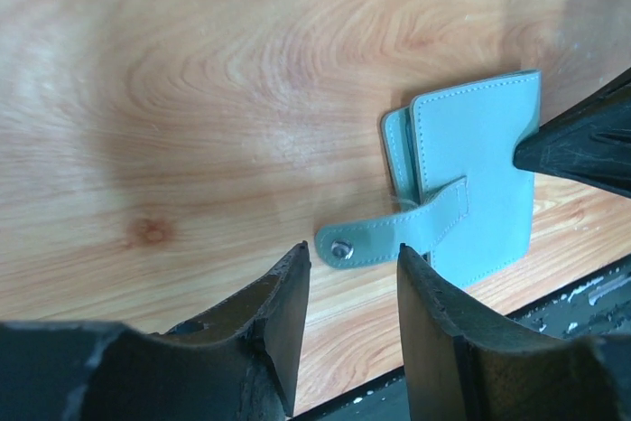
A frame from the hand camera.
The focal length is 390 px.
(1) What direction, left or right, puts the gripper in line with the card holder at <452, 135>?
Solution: Right
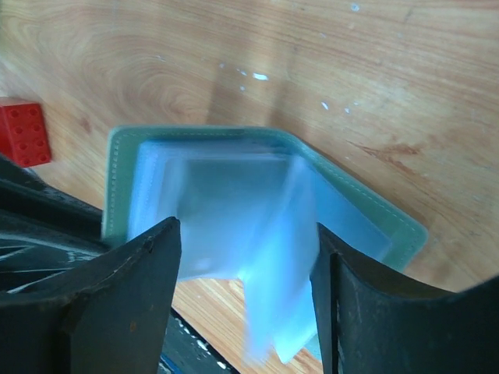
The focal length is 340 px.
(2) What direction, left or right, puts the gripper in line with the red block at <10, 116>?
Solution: Left
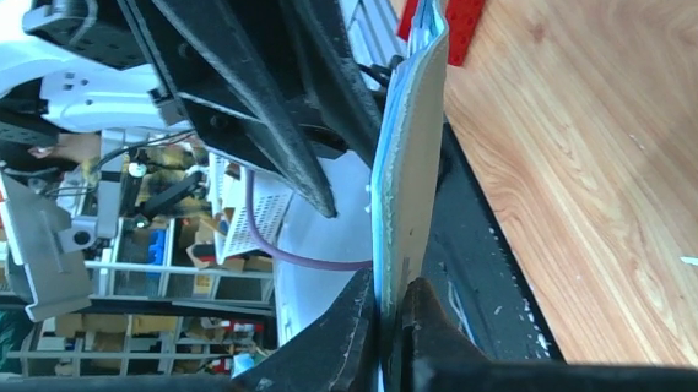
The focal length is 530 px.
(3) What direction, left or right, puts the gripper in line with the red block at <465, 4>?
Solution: Right
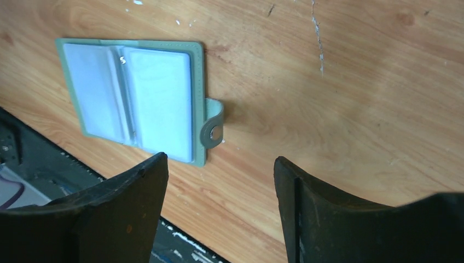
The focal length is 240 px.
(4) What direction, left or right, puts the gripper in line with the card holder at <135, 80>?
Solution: Left
